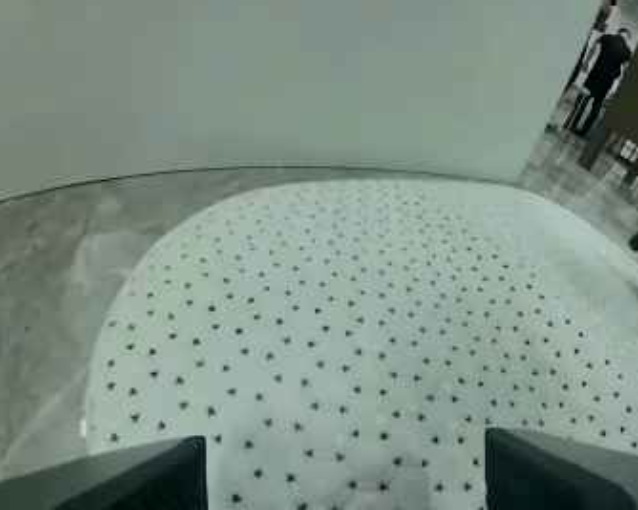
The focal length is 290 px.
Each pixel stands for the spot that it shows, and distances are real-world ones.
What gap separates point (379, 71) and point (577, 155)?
153.2cm

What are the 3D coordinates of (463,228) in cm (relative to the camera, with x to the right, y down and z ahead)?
(14.6, -3.1, 27.5)

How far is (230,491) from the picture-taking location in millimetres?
96

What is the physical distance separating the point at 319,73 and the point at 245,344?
0.264 metres

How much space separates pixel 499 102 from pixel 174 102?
39.1cm

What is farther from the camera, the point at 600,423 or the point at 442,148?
the point at 442,148

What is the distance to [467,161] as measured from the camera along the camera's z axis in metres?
0.392

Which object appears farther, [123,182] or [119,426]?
[123,182]

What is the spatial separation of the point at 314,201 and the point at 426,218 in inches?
4.43

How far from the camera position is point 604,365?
0.519 ft

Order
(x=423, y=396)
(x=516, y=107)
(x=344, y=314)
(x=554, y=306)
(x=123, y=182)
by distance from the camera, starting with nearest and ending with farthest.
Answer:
(x=423, y=396) → (x=344, y=314) → (x=554, y=306) → (x=123, y=182) → (x=516, y=107)

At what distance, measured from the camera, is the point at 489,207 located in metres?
0.334

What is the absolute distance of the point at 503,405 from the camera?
13.2 centimetres

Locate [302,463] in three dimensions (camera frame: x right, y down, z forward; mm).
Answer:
(-9, 91, 108)

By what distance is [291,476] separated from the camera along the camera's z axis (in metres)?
0.103

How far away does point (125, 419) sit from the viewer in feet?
0.369

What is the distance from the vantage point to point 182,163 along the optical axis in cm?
29.5

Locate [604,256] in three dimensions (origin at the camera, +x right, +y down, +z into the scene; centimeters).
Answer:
(40.6, -1.2, 30.3)

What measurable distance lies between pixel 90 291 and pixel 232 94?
0.694 ft

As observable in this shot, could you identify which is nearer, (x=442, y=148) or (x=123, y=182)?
(x=123, y=182)

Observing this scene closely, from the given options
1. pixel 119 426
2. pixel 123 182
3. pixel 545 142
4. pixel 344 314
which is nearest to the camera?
pixel 119 426

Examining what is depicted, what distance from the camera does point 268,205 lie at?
10.28 inches

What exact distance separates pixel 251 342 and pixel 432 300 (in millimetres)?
126
